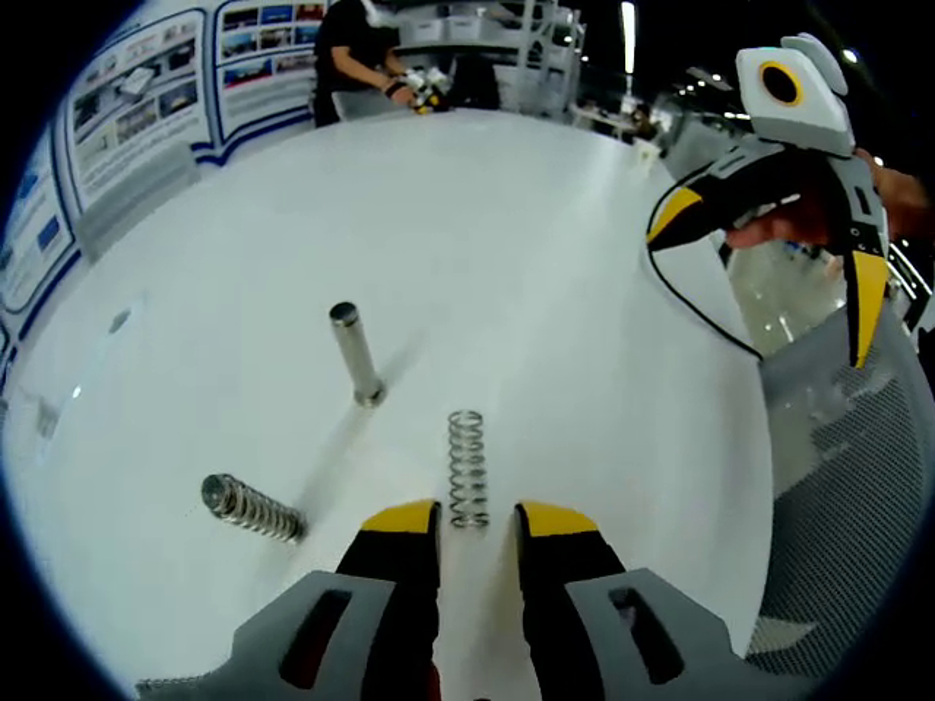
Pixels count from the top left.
Could you tell me whether the loose spring would fit into a gap 3 cm wide? Yes or no?
Yes.
What depth does the camera see the loose spring at (cm)?
13.3
how far away is the bare pin from the camera in this shot
Give it in cm.
12.1
